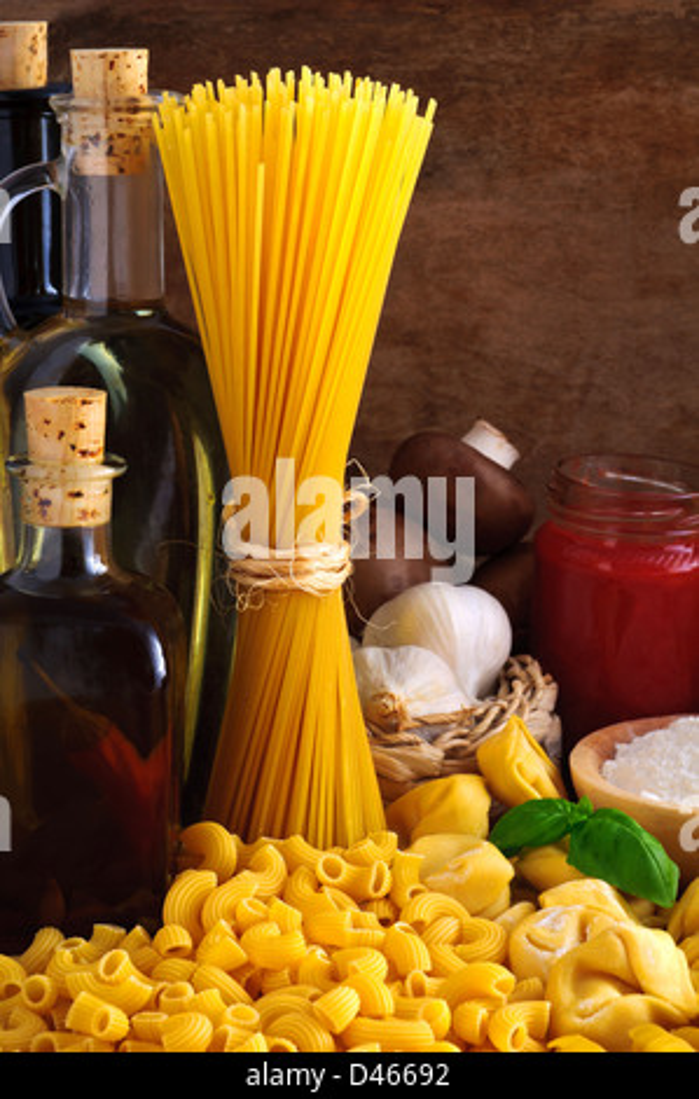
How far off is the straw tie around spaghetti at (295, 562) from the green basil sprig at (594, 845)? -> 127 millimetres
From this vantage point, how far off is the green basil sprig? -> 711 millimetres
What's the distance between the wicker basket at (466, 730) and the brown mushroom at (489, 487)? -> 135 millimetres
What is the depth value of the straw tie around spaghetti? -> 708 millimetres
